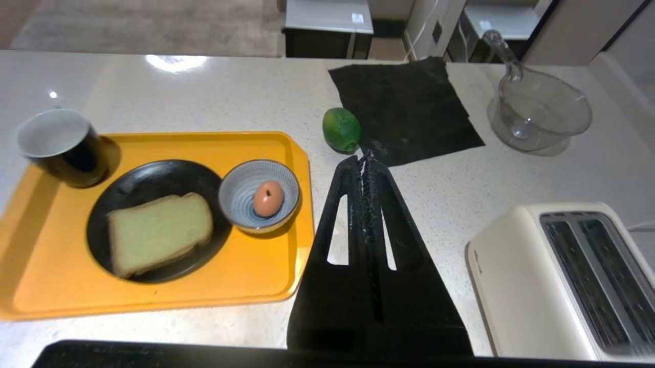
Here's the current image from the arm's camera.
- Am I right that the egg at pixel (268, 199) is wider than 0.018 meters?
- yes
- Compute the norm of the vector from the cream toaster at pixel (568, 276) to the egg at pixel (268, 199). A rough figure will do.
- around 0.37 meters
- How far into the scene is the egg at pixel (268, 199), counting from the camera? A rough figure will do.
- around 0.48 meters
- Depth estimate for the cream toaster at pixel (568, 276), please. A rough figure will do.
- around 0.33 meters
